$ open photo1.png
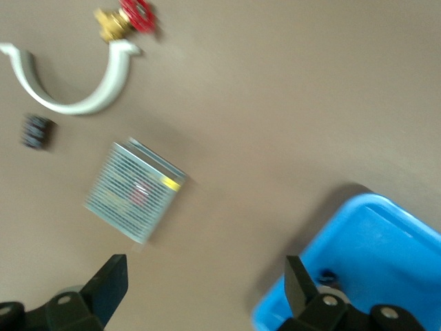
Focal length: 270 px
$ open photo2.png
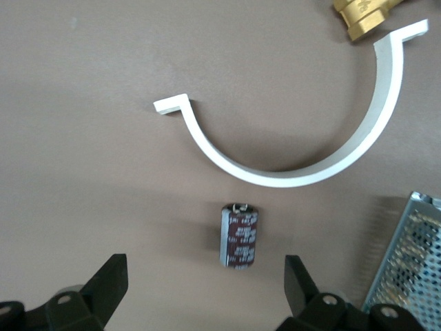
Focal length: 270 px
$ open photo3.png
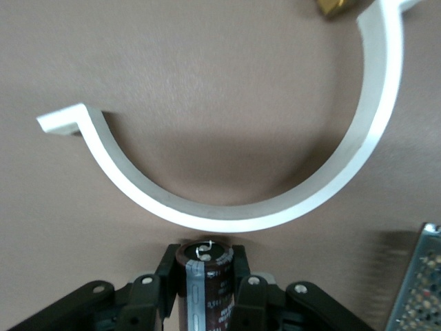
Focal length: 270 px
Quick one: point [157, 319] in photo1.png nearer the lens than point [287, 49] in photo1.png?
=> No
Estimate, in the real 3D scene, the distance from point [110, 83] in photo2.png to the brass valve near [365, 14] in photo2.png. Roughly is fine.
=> 199 mm
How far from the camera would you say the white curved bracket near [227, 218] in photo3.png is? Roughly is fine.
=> 143 mm
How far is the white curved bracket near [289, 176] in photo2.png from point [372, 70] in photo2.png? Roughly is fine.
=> 107 mm
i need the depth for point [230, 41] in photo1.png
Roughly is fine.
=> 350 mm
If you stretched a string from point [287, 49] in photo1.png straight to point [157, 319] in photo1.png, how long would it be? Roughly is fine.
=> 463 mm
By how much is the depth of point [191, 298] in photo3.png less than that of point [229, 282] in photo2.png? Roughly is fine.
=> 120 mm
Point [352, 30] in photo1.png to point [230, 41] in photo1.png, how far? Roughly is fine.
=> 152 mm
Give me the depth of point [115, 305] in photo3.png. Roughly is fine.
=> 108 mm
